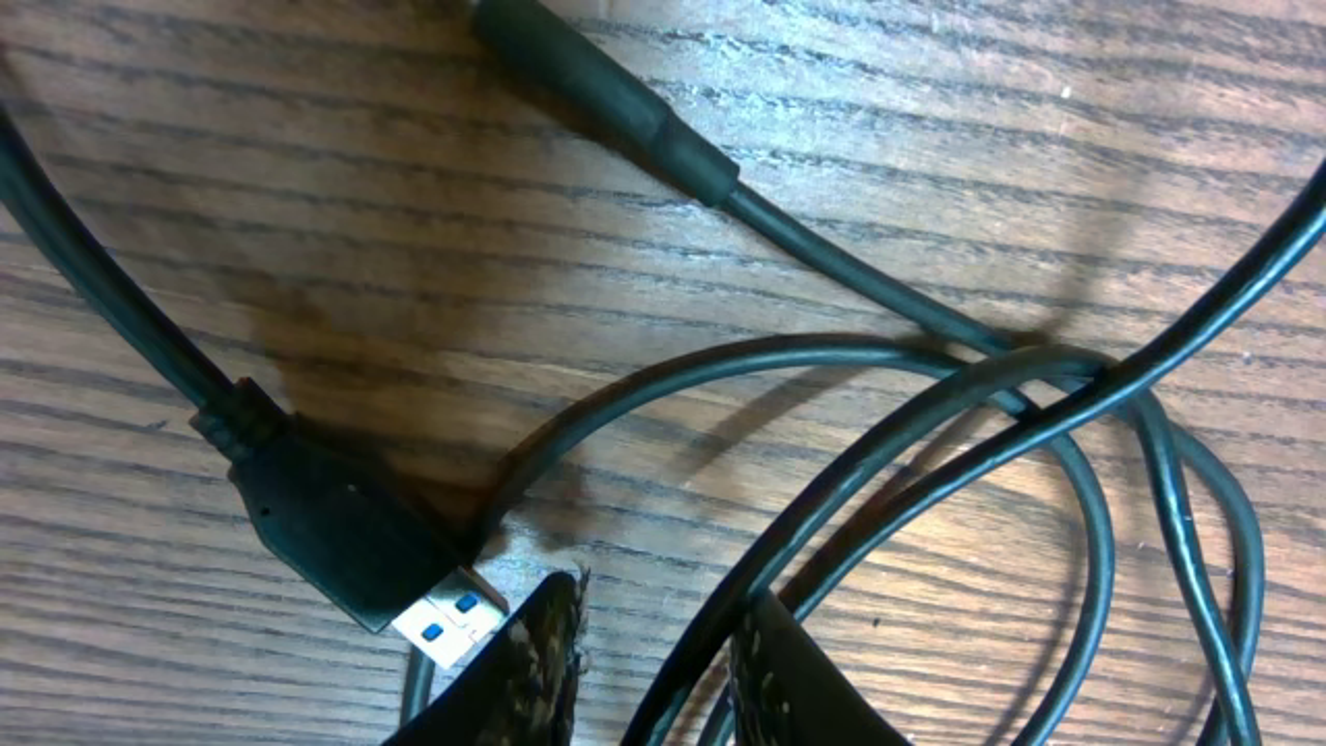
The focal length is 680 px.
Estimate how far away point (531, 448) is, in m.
0.10
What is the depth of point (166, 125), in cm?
7.8
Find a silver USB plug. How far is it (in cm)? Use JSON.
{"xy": [463, 610], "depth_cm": 9.5}
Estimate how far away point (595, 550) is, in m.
0.11
